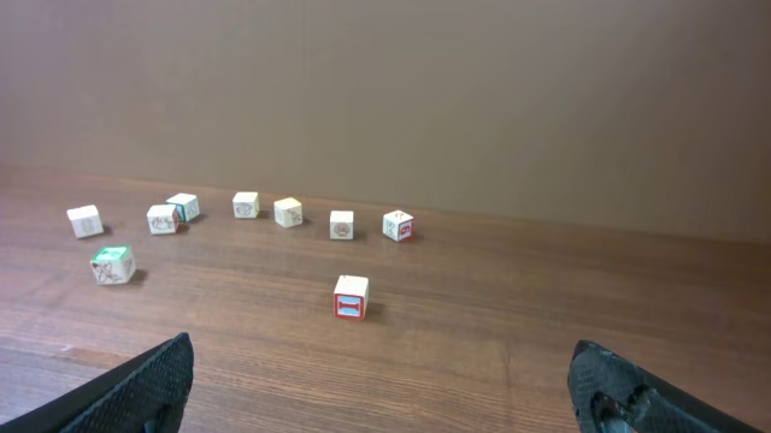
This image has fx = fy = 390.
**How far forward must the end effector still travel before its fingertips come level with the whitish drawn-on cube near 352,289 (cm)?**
Estimated 24.4 centimeters.

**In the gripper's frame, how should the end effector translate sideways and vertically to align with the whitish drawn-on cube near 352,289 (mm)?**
Move 30 millimeters left and 152 millimeters down.

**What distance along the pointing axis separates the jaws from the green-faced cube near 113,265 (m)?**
Approximately 0.276 meters.

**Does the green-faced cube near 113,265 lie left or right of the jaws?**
Left, as far as I can tell.

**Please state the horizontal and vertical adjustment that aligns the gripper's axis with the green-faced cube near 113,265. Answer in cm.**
The gripper should go 28.4 centimeters left and 14.6 centimeters down.

